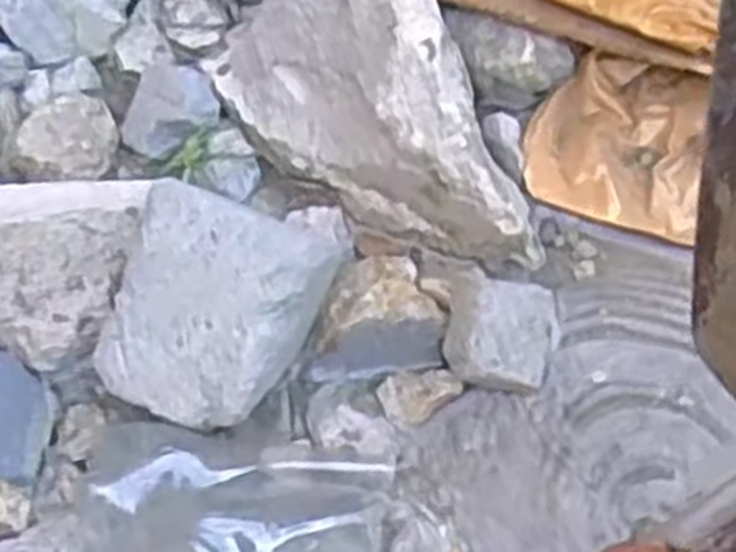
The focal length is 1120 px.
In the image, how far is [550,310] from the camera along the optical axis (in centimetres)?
53.3

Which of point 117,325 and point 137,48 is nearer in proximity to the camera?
point 117,325

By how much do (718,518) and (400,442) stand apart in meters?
0.313

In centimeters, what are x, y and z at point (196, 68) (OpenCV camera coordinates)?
(-9.0, -10.9, 60.7)

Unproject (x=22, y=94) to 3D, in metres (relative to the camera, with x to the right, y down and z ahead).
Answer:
(-0.184, -0.096, 0.620)

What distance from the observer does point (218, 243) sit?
501mm

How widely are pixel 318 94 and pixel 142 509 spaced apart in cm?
21.9

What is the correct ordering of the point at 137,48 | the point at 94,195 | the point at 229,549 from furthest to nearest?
the point at 137,48, the point at 94,195, the point at 229,549

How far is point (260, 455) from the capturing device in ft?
1.694

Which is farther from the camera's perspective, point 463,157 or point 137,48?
point 137,48

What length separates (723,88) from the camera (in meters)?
0.296

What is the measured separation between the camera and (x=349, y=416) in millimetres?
514

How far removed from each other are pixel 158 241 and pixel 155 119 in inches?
4.10

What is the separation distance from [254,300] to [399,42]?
0.134 meters

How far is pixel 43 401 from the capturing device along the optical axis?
53.8 centimetres

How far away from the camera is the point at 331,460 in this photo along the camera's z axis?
0.512 meters

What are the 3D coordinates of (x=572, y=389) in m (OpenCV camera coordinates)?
(0.098, 0.054, 0.528)

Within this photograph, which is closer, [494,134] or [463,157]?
[463,157]

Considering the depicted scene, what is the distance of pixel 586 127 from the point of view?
1.888 feet

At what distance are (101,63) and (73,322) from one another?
6.25 inches

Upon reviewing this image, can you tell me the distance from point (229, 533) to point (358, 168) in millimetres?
185

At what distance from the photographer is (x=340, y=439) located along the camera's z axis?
51.2 centimetres

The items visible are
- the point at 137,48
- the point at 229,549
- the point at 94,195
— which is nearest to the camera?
the point at 229,549
